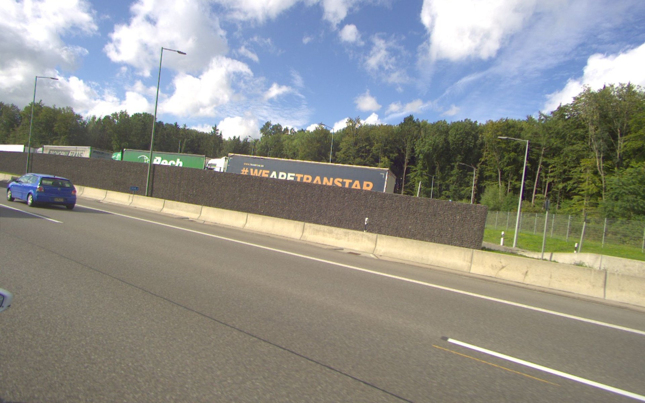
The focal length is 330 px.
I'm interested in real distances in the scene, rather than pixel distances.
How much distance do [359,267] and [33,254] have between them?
7.38 meters

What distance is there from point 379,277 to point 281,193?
48.0 feet

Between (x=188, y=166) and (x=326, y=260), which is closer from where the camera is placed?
(x=326, y=260)

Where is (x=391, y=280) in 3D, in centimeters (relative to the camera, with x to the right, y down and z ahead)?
(169, 168, 823)

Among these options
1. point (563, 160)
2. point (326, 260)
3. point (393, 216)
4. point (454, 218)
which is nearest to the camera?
point (326, 260)

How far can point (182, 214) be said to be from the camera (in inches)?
758

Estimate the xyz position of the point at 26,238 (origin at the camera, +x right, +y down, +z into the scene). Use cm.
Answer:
(-673, 61, 749)

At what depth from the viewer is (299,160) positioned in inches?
969

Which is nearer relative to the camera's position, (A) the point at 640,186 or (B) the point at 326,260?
(B) the point at 326,260

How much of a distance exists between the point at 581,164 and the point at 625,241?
36.8 metres

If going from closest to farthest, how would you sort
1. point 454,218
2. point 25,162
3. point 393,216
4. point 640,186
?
point 454,218
point 393,216
point 640,186
point 25,162

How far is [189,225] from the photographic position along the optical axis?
15.3m

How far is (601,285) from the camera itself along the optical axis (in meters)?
9.47

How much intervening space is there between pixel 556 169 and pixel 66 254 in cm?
9407

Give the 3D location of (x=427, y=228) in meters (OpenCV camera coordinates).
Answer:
(5.82, 0.98, 18.63)

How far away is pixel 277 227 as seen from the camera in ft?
51.4

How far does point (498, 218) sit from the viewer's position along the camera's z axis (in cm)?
4256

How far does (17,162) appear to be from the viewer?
1716 inches

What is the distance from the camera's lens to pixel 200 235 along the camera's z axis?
12401 mm

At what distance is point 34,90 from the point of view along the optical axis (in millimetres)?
40469

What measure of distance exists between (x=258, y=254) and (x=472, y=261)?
7.15 metres

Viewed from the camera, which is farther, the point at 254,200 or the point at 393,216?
the point at 254,200

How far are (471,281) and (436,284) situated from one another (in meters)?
2.00
